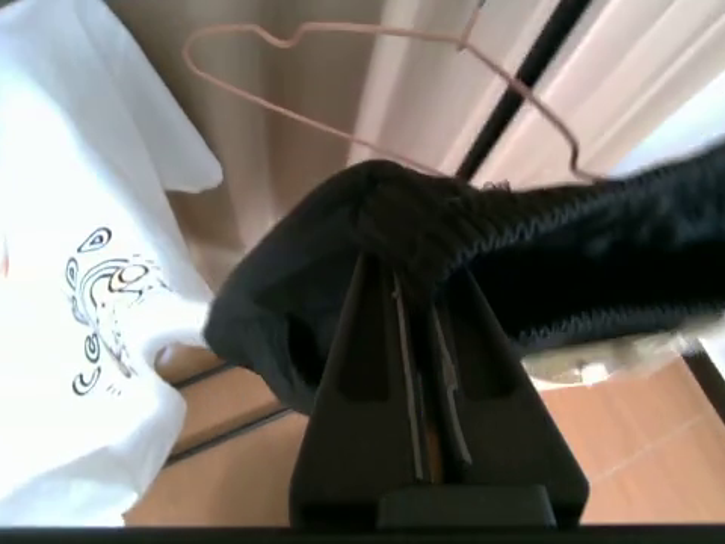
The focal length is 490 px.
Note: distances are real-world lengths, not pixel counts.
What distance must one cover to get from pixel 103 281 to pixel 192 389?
77.0 centimetres

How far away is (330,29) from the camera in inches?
21.42

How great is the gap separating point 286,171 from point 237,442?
719 mm

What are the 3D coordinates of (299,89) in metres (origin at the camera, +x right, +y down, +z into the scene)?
(-0.081, -0.238, 0.649)

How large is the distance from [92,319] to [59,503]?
0.582 feet

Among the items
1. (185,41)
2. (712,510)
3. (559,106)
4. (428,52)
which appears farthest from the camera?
(712,510)

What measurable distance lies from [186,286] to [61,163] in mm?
295

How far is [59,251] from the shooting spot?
419mm

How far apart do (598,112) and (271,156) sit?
75.3 cm

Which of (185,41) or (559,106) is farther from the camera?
(559,106)

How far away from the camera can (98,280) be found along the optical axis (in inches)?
20.83

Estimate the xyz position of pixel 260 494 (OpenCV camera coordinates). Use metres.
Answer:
(-0.242, 0.533, 1.180)

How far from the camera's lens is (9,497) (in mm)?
375

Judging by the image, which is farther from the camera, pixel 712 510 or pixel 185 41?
pixel 712 510

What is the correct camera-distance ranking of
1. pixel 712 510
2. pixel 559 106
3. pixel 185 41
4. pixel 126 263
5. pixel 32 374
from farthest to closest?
pixel 712 510 > pixel 559 106 > pixel 126 263 > pixel 185 41 > pixel 32 374

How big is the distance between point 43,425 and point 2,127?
0.795ft

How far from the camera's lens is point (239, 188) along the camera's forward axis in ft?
2.410

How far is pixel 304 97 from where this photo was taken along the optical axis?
661mm

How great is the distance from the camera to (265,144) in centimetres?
76.1

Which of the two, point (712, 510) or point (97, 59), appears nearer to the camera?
point (97, 59)

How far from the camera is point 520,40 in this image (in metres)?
0.679

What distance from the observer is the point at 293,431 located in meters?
1.239

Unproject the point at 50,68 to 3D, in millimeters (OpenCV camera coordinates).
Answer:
(-210, -137, 334)
